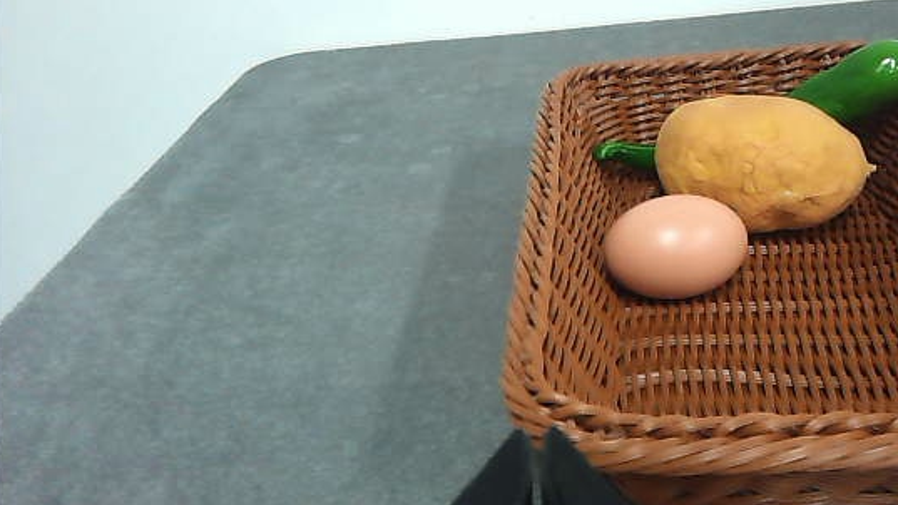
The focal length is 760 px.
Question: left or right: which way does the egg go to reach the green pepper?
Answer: right

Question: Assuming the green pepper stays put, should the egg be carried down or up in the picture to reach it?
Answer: up

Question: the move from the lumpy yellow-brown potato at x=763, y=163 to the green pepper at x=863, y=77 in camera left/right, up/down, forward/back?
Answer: right 6.0cm, up 4.7cm, forward 4.2cm

